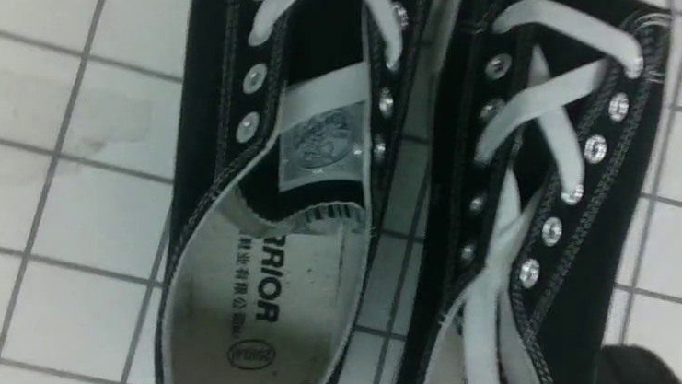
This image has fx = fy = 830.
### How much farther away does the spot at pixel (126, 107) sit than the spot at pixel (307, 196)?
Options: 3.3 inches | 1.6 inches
3.3 inches

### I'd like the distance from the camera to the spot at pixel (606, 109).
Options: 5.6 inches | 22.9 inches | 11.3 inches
11.3 inches

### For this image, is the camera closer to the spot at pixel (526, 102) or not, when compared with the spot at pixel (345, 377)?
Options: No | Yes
Yes

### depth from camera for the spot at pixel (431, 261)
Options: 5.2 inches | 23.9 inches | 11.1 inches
11.1 inches

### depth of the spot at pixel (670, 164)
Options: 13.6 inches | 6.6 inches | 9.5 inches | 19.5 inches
13.6 inches

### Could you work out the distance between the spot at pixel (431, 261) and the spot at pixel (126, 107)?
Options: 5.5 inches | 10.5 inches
5.5 inches

